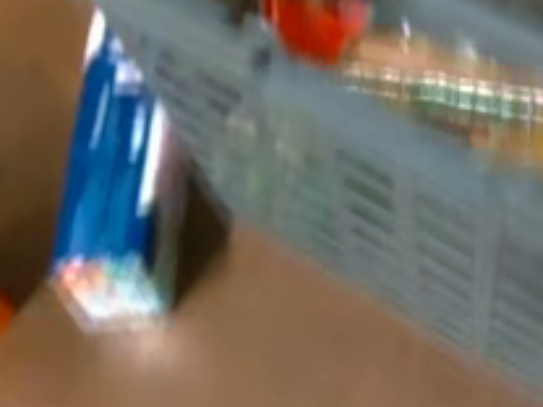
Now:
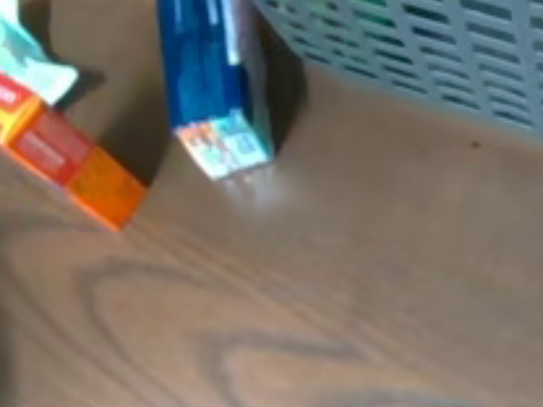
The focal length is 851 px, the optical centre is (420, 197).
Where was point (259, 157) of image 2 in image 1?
[153, 309]
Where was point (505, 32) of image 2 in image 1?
[462, 268]
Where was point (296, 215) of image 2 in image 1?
[180, 388]
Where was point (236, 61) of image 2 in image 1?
[149, 198]
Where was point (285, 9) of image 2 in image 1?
[217, 159]
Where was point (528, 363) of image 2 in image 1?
out of view
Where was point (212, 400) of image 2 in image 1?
out of view
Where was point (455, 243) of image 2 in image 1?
out of view
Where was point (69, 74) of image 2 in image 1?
out of view
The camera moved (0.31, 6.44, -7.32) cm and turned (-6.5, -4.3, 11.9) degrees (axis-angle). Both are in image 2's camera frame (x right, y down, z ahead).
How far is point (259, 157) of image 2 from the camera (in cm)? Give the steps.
In image 1: (153, 309)
Lens distortion: small
Without the rotation = (153, 309) rotated by (6.5, 4.3, -11.9) degrees = (242, 256)
Parallax in y = 256 - 157 = 99 px
Pixels from centre = 256 - 197 = 59 px
Depth = (focal length * move down - pixels from centre * move ahead) / parallax = (851 * 6.44 - 59 * (-7.32)) / 99 = (5480.44 - (-431.88)) / 99 = 5912.32 / 99 = 59.7 cm
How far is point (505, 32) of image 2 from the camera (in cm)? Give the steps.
In image 1: (462, 268)
Lens distortion: small
Without the rotation = (462, 268) rotated by (6.5, 4.3, -11.9) degrees = (530, 155)
Parallax in y = 155 - 32 = 123 px
Pixels from centre = 155 - 197 = -42 px
Depth = (focal length * move down - pixels from centre * move ahead) / parallax = (851 * 6.44 - (-42) * (-7.32)) / 123 = (5480.44 - 307.44) / 123 = 5173 / 123 = 42.1 cm
